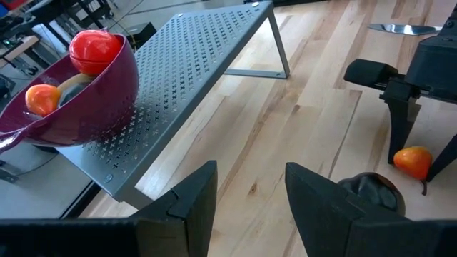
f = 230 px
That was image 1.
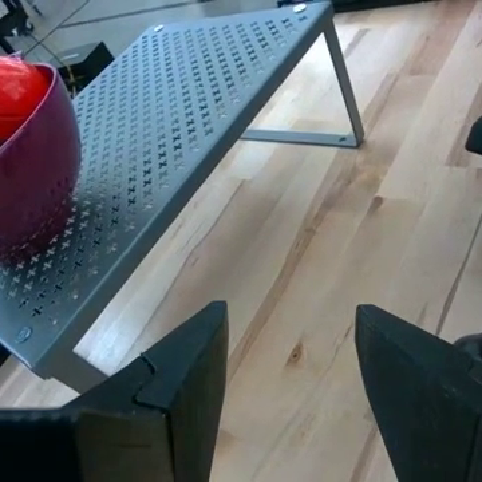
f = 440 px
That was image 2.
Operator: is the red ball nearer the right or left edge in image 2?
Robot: Left.
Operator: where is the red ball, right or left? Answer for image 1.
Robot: Left.
